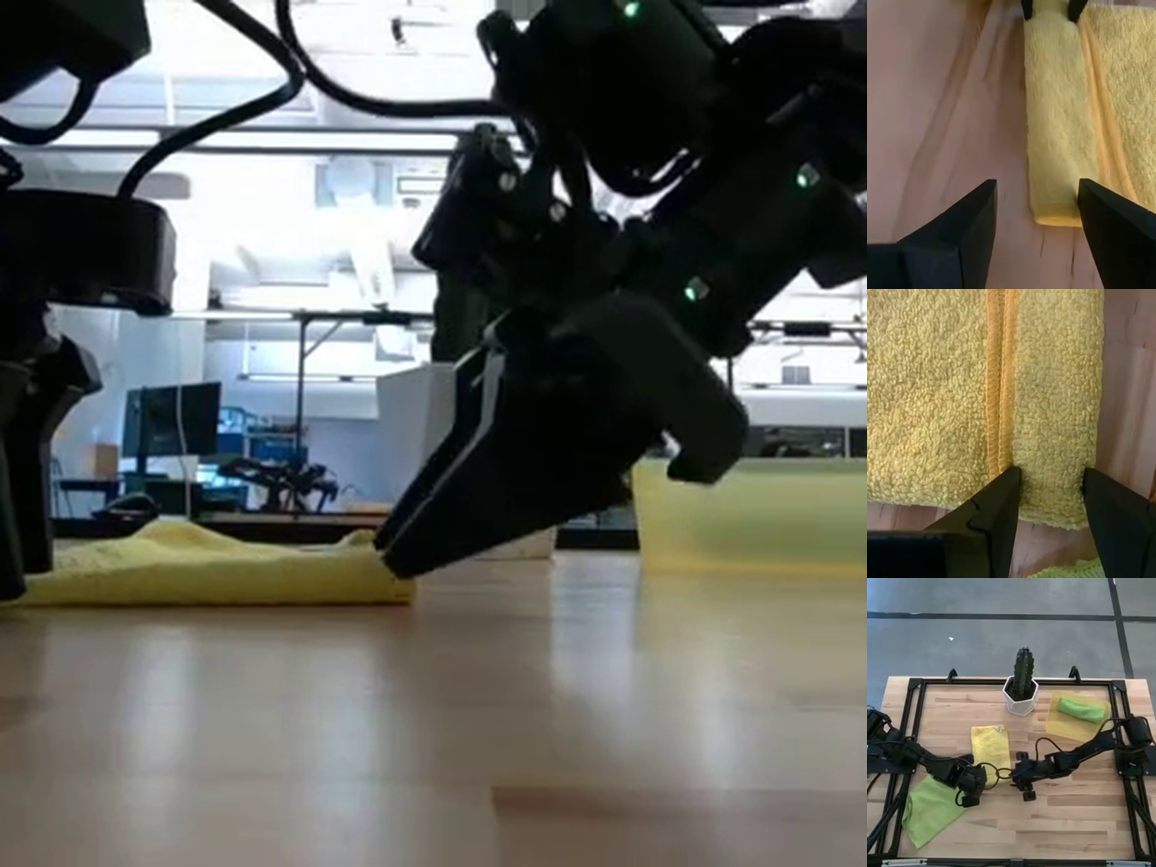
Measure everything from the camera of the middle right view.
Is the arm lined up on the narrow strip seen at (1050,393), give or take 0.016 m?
No
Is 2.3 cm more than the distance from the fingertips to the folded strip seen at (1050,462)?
Yes
